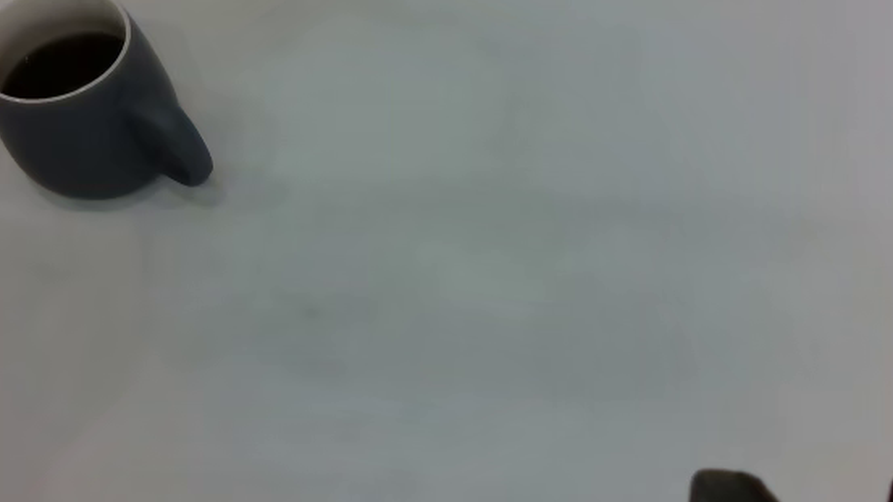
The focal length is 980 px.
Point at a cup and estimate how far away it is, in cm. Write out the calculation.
Pixel: (96, 139)
Endpoints: (7, 146), (158, 63)
Apparent size = √((158 − 7)² + (146 − 63)²) = 172 px
Actual size ≈ 9.3 cm
Distance = focal length × actual size / apparent size = 980 × 9.3 / 172 = 53.0 cm
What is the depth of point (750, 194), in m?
0.570
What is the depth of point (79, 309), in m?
0.530
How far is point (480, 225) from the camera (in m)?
0.559
